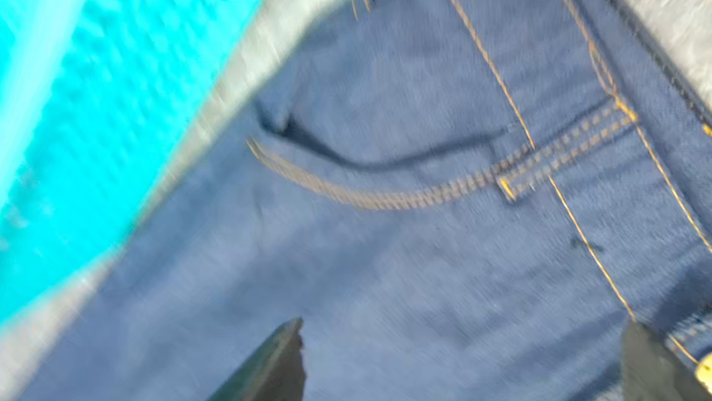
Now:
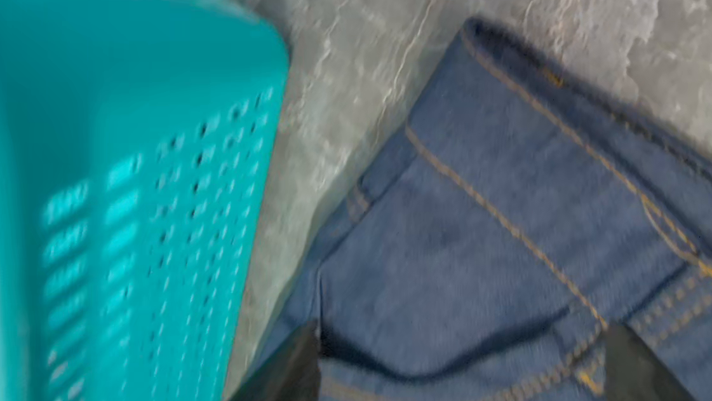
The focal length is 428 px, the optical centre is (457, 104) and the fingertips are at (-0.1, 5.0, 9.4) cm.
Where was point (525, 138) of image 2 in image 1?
out of view
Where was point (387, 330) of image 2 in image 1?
[350, 121]
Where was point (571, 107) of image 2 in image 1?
out of view
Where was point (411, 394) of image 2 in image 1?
[354, 180]
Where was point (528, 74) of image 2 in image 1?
out of view
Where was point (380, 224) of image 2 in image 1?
[376, 25]
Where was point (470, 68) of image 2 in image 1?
out of view
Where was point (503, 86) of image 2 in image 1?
out of view
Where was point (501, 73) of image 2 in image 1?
out of view
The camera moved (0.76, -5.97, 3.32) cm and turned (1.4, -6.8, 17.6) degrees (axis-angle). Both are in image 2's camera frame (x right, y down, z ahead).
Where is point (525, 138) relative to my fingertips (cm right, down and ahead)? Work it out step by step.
In image 1: out of view, so can't triangulate
Estimated depth: about 13.2 cm
Right of the camera = (x - centre x) * depth / focal length = (525 - 457) * 13.2 / 428 = 2.1 cm
Down from the camera = (y - centre y) * depth / focal length = (138 - 104) * 13.2 / 428 = 1.0 cm
Offset = (right, down, depth) - fingertips = (2.1, 1.0, 13.2) - (-0.1, 5.0, 9.4) = (2.2, -4.0, 3.8) cm
Would the fingertips close on that exact spot? no
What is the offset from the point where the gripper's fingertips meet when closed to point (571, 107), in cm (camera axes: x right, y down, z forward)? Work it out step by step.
In image 1: out of view, so can't triangulate
Estimated depth: about 12.7 cm
Right of the camera = (x - centre x) * depth / focal length = (571 - 457) * 12.7 / 428 = 3.4 cm
Down from the camera = (y - centre y) * depth / focal length = (107 - 104) * 12.7 / 428 = 0.1 cm
Offset = (right, down, depth) - fingertips = (3.4, 0.1, 12.7) - (-0.1, 5.0, 9.4) = (3.5, -4.9, 3.3) cm
Would the fingertips close on that exact spot? no
